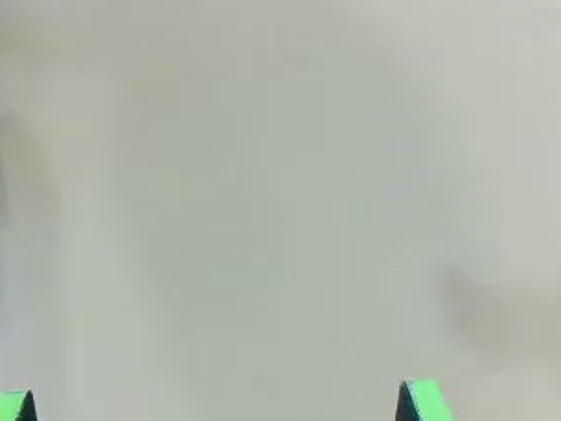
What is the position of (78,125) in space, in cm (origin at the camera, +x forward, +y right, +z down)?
(55.9, -17.5, -7.4)

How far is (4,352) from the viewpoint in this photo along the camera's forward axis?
57.3 cm

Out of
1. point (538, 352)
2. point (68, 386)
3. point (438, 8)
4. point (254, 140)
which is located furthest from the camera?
point (68, 386)

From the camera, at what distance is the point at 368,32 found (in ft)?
1.56

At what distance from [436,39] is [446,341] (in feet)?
0.69

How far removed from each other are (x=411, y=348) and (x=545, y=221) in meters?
0.13

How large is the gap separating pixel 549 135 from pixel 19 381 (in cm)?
48.8

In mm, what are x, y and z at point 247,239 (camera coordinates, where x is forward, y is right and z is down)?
(499, -24, 22)

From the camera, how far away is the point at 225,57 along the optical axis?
0.51 meters

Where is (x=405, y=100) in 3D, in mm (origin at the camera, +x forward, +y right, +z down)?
(464, 89, -77)

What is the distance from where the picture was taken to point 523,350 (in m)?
0.42

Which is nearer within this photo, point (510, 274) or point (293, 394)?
point (510, 274)

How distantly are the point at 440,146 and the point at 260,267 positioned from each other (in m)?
0.16

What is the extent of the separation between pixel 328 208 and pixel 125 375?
0.709 feet

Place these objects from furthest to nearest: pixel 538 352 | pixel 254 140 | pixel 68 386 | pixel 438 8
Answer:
pixel 68 386 > pixel 254 140 > pixel 438 8 > pixel 538 352

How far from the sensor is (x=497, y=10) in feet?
1.46

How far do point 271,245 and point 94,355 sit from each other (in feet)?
0.60

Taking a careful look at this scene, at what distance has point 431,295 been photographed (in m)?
0.45

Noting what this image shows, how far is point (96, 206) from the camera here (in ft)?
1.79

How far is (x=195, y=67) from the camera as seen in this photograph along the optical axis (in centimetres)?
52.2

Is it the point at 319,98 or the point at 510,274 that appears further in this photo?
the point at 319,98

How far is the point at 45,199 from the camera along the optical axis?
56.7 cm

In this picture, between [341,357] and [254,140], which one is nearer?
[341,357]
